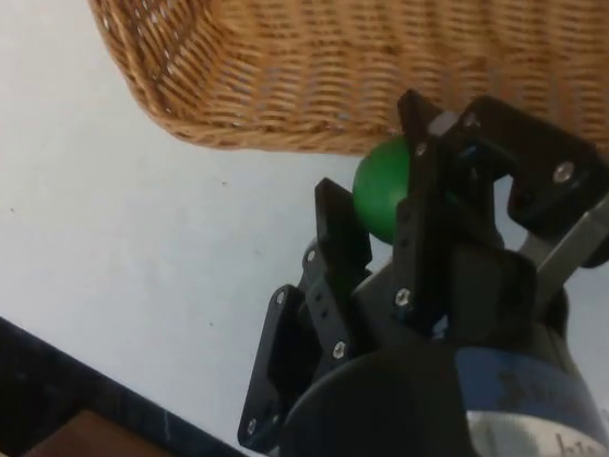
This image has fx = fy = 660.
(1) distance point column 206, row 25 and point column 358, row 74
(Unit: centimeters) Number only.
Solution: 8.3
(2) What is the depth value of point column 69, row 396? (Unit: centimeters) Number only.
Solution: 92.9
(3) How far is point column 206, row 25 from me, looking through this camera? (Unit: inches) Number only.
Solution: 13.7
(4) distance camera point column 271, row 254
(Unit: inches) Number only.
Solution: 19.1
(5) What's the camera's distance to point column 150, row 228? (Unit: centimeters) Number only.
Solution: 50.0
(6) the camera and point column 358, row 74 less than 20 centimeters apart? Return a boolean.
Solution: False
